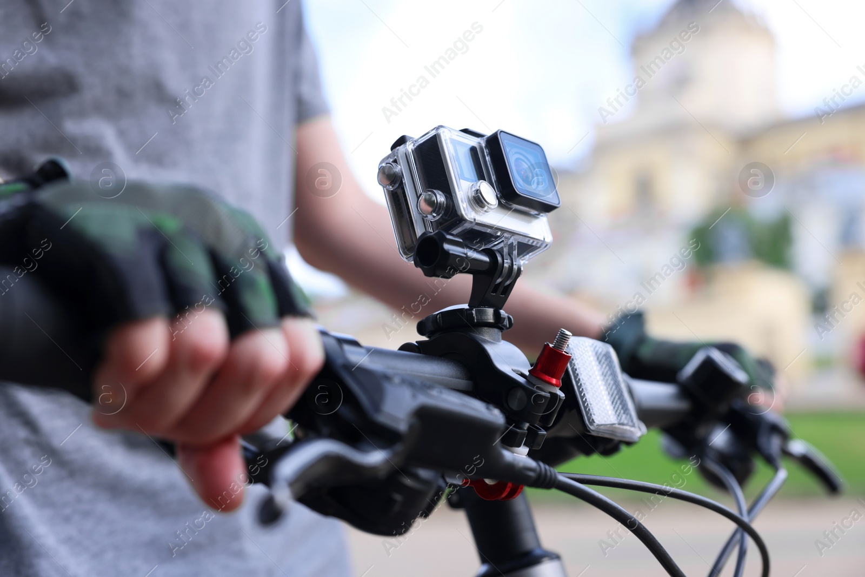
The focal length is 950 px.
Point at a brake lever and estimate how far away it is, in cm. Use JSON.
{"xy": [318, 470], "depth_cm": 31.2}
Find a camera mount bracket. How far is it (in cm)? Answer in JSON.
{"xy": [472, 263], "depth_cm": 39.8}
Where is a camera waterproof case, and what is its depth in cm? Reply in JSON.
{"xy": [470, 190], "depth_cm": 39.3}
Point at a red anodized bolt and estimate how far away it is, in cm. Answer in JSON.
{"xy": [553, 360], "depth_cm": 39.7}
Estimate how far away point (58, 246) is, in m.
0.297
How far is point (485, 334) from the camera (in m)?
0.409
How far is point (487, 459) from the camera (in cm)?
35.5
